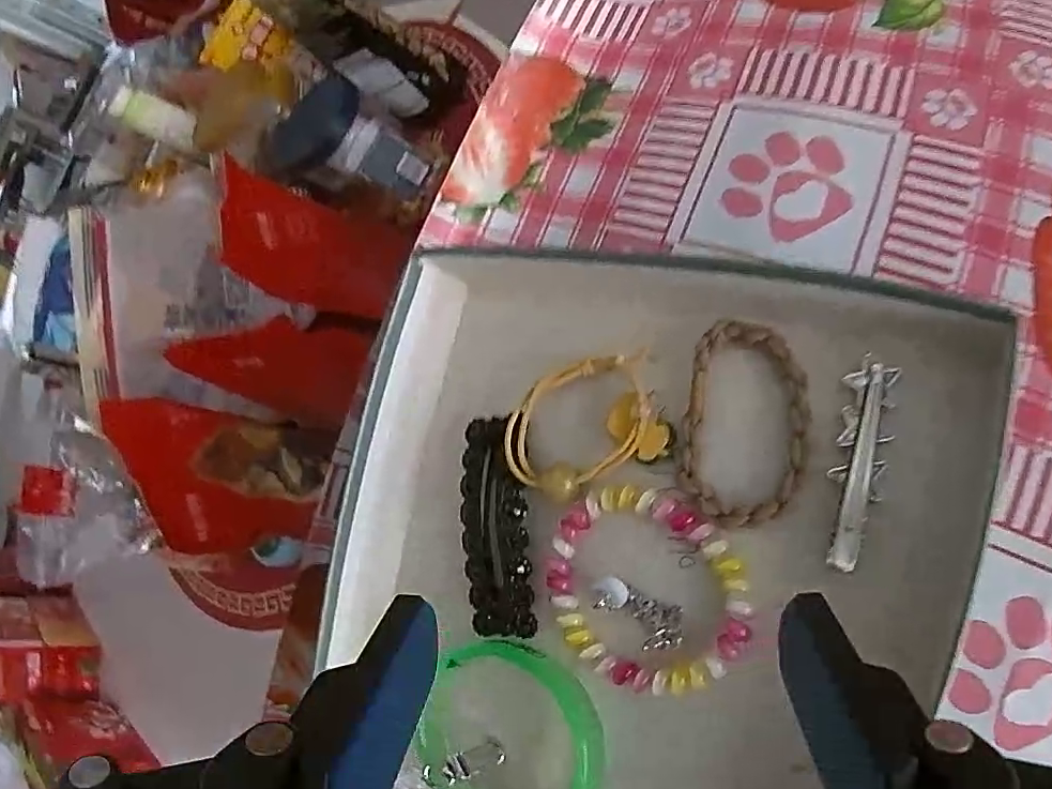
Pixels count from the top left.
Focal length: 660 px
<question>What is the longest measurement of the black hair clip at 494,501?</question>
<answer>I'd guess 8 centimeters.</answer>
<question>farther from camera: the silver clip at 869,384 or the black hair clip at 494,501?</question>
<answer>I think the black hair clip.</answer>
